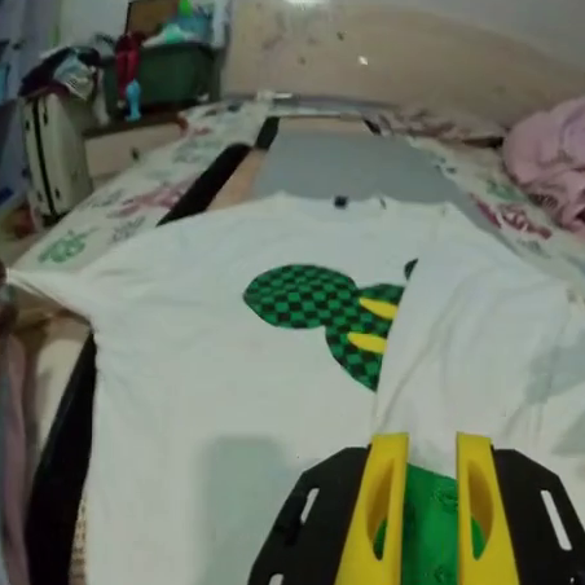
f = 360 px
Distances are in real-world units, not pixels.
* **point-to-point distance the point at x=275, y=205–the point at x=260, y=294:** 42.6 cm
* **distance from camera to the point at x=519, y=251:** 90.3 cm
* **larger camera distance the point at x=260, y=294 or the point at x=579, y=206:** The point at x=579, y=206
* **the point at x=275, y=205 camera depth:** 98.5 cm
